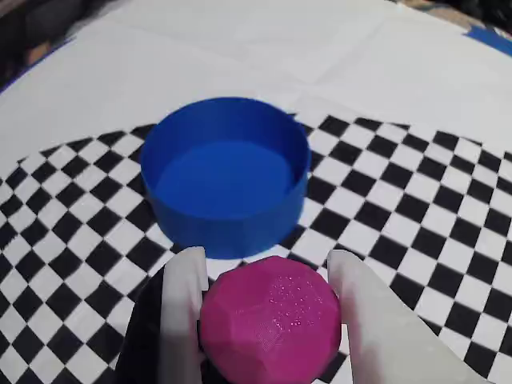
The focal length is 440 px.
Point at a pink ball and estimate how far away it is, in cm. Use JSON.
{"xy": [270, 326], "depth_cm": 8.9}
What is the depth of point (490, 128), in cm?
33.6
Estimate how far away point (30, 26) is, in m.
0.948
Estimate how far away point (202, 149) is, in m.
0.310
